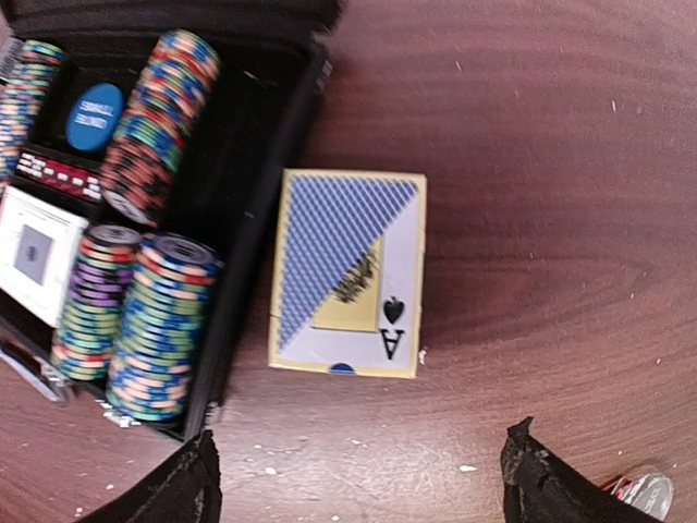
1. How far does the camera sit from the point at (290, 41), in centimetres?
15.6 centimetres
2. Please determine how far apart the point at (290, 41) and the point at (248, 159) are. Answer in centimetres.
6.3 centimetres
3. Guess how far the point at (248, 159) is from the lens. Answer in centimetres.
18.0 centimetres
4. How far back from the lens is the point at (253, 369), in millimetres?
177 millimetres
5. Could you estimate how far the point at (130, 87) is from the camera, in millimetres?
190 millimetres
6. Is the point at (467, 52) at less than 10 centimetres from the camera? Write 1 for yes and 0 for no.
0
